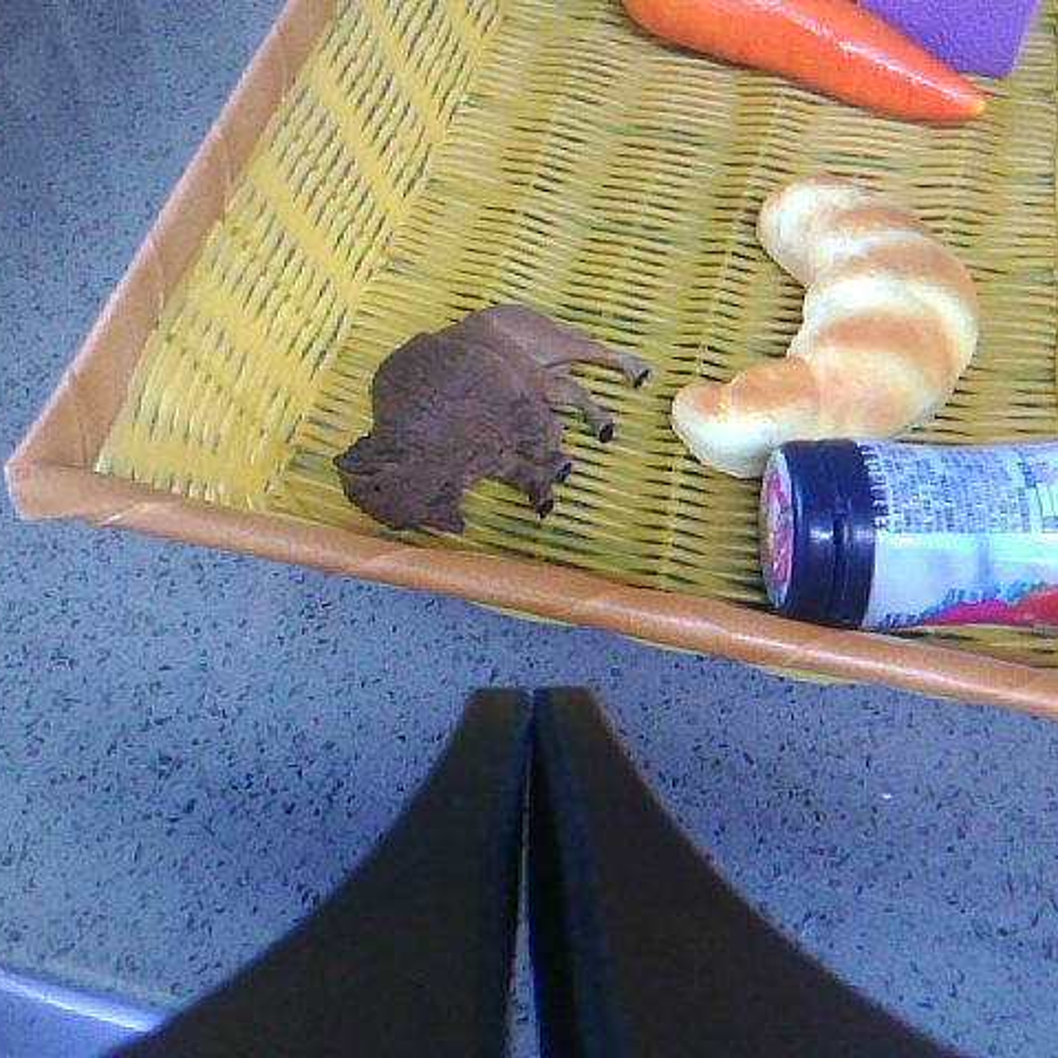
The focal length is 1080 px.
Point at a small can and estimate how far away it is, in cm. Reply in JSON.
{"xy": [884, 534], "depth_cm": 25.5}
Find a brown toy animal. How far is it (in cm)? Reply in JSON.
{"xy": [463, 395], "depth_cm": 28.7}
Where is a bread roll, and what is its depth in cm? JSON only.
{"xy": [880, 351], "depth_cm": 29.4}
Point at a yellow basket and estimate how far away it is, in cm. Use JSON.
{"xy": [415, 164], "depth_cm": 36.6}
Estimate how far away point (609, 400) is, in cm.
32.3
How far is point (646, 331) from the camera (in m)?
0.34
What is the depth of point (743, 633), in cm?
21.6
